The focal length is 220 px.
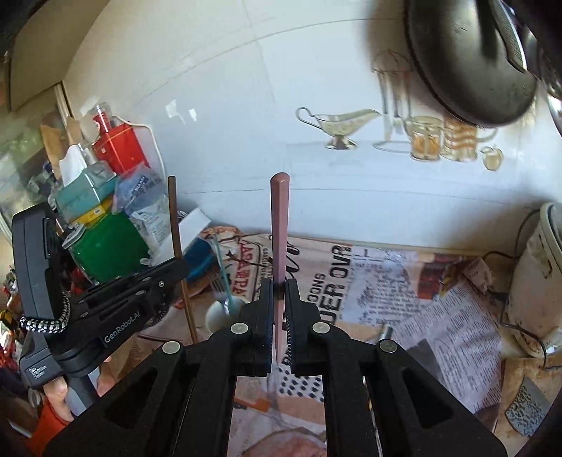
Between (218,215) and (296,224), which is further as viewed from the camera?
(218,215)

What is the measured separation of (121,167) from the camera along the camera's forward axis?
1.485 ft

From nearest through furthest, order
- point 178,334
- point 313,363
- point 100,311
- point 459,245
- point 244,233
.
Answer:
point 313,363, point 100,311, point 459,245, point 178,334, point 244,233

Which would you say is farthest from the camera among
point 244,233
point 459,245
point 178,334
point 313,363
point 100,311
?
point 244,233

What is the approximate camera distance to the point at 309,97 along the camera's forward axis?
287mm

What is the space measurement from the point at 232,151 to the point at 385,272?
0.406 metres

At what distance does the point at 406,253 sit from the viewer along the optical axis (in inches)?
14.60

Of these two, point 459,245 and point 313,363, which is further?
point 459,245

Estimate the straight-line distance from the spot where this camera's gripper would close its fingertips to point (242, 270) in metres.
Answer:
0.407

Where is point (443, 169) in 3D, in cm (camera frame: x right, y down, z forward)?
(27.8, -10.4, 26.6)

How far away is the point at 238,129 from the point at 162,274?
31.2 cm

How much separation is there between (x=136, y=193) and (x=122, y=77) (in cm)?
33.3

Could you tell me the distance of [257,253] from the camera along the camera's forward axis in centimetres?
55.1

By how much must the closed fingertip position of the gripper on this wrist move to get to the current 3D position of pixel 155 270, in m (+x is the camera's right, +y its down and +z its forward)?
(-0.103, -0.004, 0.036)

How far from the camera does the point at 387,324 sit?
328 mm

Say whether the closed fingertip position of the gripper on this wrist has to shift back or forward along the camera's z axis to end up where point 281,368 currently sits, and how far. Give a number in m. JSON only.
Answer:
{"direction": "forward", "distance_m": 0.193}

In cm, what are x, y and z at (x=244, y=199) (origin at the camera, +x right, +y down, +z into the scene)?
(-6.9, -7.6, 49.0)

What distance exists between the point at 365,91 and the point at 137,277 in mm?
361

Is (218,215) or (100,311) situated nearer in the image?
(100,311)

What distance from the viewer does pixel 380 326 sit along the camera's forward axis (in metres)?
0.330

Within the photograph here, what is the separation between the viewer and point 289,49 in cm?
23.8

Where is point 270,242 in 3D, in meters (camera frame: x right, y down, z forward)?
(-0.010, 0.024, 0.509)

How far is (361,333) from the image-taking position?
0.333 meters

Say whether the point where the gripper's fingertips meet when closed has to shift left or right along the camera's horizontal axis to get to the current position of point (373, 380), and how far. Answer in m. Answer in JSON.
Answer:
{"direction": "right", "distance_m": 0.034}

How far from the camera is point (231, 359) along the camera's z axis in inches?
2.49

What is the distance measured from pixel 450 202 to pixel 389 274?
0.645ft

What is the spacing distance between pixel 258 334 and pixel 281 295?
1.79 inches
